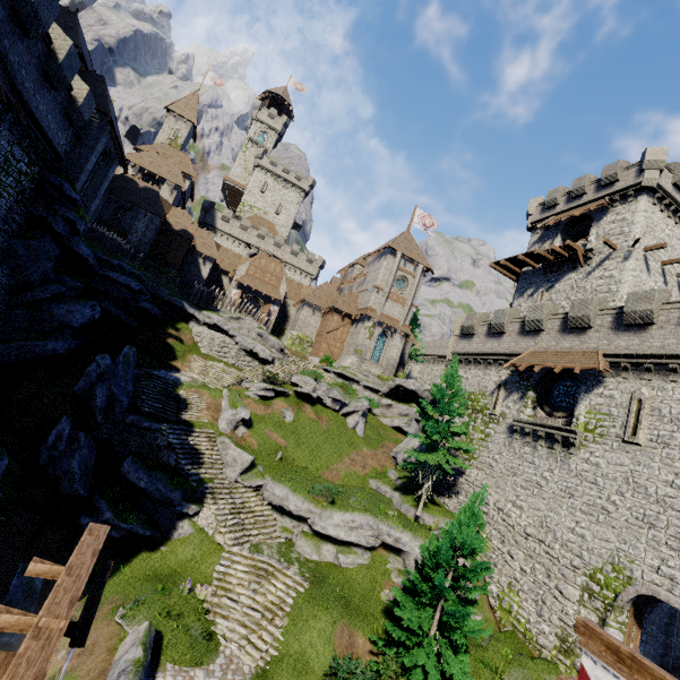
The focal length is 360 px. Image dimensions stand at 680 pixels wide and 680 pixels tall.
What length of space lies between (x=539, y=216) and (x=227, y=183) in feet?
170

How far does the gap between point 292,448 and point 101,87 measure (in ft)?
90.8

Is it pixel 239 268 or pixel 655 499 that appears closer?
pixel 655 499

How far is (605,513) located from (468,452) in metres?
7.61

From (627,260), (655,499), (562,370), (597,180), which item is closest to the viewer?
(655,499)

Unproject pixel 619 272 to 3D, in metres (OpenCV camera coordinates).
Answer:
(20.63, -5.06, 27.23)

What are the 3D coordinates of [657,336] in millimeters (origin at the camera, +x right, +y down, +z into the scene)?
(15517, -189, 18122)

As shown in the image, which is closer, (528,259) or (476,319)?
(476,319)

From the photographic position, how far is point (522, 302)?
34.3m

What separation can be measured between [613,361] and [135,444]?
26744 millimetres

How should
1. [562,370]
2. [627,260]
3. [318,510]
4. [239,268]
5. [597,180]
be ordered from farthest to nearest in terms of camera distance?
[239,268]
[597,180]
[627,260]
[562,370]
[318,510]

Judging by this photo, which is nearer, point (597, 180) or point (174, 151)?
point (597, 180)

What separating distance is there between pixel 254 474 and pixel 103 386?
34.2 feet

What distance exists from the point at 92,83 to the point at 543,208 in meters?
38.5

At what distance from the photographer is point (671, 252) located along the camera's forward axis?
28744 mm

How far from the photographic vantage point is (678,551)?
594 inches

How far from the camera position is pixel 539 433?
21.6 metres

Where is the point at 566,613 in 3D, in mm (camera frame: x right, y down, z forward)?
(10397, 12608, 17288)

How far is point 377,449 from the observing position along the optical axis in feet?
105

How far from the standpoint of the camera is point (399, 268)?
146 ft

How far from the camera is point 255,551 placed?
18.3 metres

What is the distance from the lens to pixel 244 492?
21.7m

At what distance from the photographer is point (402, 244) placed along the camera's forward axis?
45.7 meters
